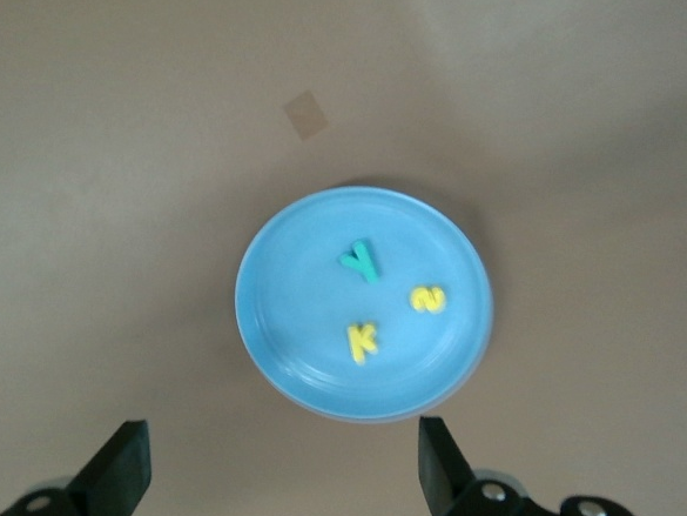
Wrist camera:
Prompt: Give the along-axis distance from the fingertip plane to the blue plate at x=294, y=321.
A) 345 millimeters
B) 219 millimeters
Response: B

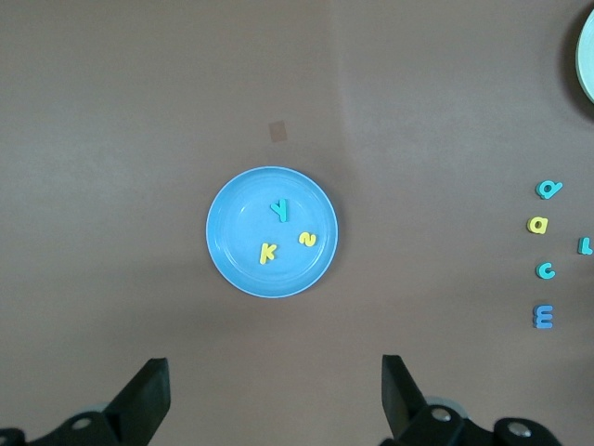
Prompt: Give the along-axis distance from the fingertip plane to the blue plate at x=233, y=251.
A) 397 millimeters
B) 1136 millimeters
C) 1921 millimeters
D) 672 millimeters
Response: A

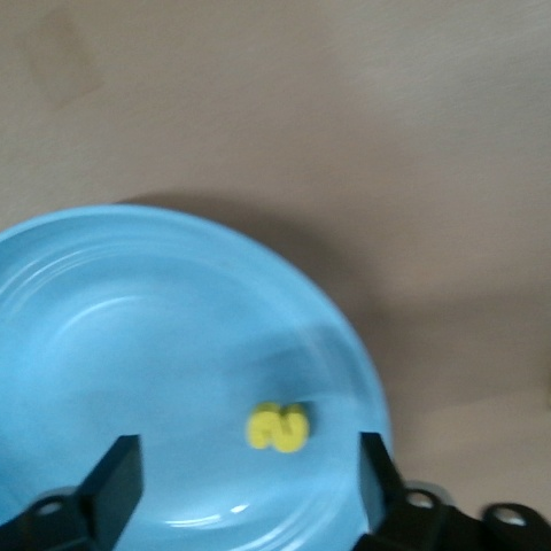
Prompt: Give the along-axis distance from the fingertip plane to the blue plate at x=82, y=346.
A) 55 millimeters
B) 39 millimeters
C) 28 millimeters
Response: C

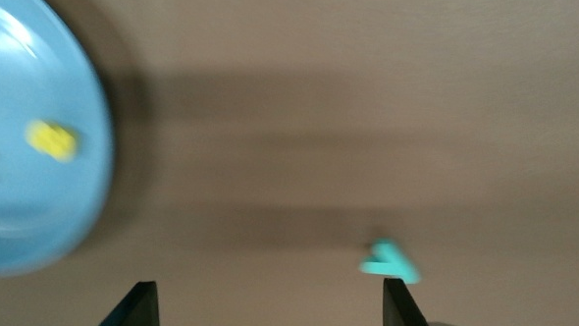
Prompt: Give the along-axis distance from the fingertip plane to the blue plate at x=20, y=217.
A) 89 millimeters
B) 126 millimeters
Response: A

